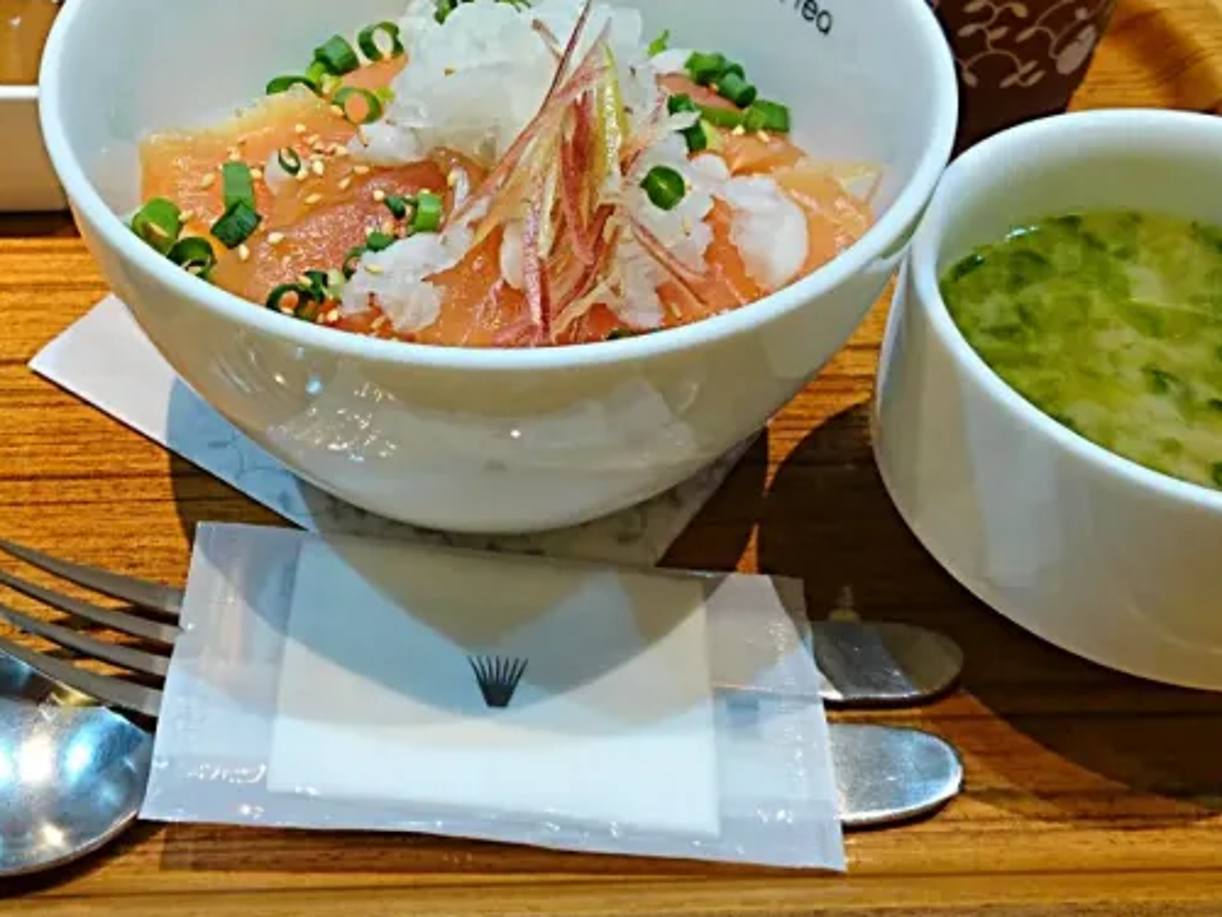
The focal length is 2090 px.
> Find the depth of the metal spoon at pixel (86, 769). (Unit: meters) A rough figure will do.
about 0.33m
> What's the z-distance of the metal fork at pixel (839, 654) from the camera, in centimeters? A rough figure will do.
about 34cm
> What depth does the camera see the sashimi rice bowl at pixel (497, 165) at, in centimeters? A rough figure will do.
about 36cm
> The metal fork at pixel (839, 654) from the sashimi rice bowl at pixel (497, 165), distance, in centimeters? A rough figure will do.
about 10cm
